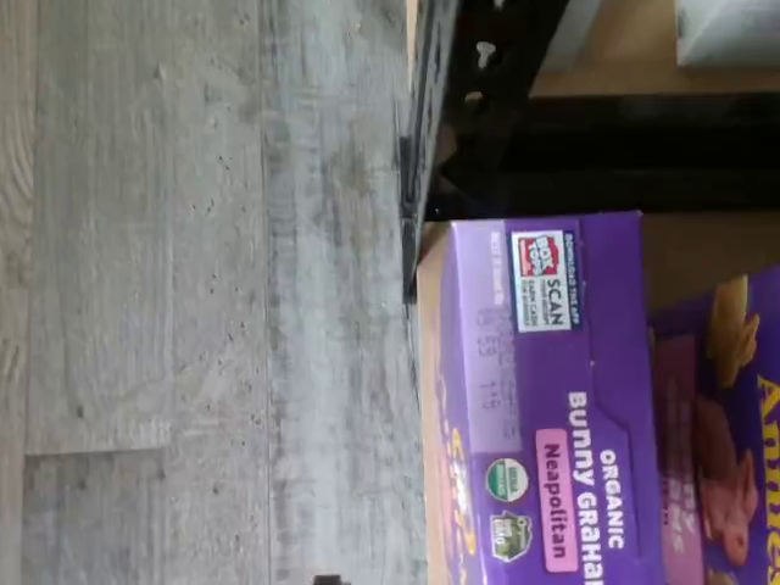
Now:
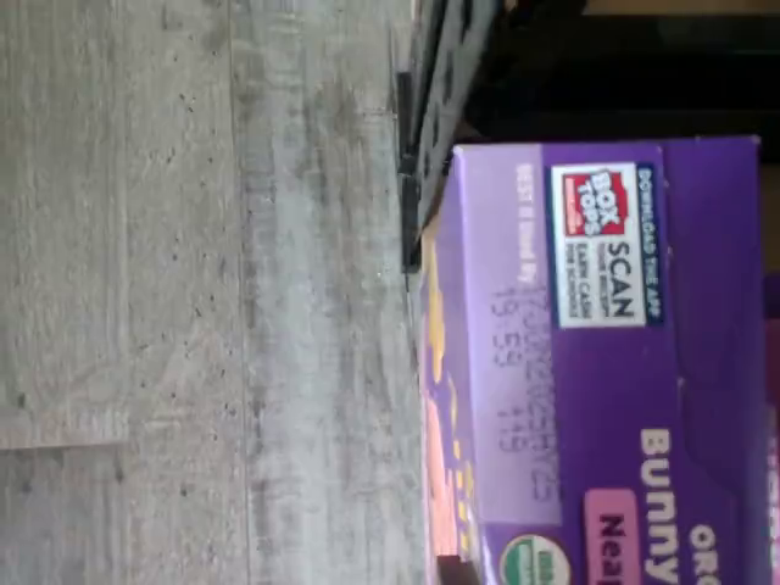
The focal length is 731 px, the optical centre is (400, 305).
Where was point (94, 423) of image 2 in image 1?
[141, 431]
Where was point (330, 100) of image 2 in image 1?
[344, 159]
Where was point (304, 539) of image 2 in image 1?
[317, 532]
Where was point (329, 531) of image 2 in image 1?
[339, 526]
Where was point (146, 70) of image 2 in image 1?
[191, 135]
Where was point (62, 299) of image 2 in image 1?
[117, 325]
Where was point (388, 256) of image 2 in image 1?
[391, 289]
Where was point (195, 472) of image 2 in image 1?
[225, 473]
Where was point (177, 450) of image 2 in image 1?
[210, 454]
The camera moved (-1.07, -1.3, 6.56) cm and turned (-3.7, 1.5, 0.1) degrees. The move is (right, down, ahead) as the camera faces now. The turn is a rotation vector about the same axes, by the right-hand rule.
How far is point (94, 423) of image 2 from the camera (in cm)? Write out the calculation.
Match in image 1: (141, 431)
Lens distortion: small
Corrected for the turn = (141, 431) rotated by (3.7, -1.5, -0.1) degrees = (122, 384)
Parallax in y = 384 − 423 = -39 px
Pixels from centre = 384 − 305 = 79 px
Depth = (focal length × move down − pixels from centre × move ahead) ÷ parallax = (731 × (-1.3) − 79 × 6.56) ÷ (-39) = (-950.3 − 518.24) ÷ (-39) = -1468.54 ÷ (-39) = 37.7 cm
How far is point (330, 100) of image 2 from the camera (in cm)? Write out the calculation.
Match in image 1: (344, 159)
Lens distortion: small
Corrected for the turn = (344, 159) rotated by (3.7, -1.5, -0.1) degrees = (323, 109)
Parallax in y = 109 − 100 = 9 px, too small to triangulate
Depth by eye ≈ 39.7 cm
